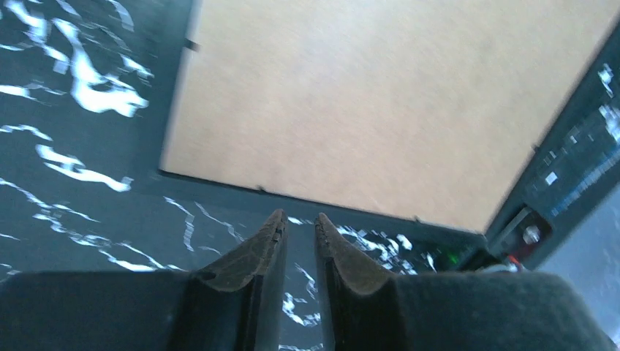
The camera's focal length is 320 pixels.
how much do we shift the wrist sideways to center the fingers on the brown backing board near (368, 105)
Measure in centimeters. Use a full sentence.

The off-center distance of the brown backing board from the gripper centerline is 5.0 centimetres to the right.

Along the approach vector, what's the offset from the TCP to the brown backing board in centimeters? Use a full sentence.

The forward distance from the fingertips along the gripper's axis to the brown backing board is 10.8 centimetres.

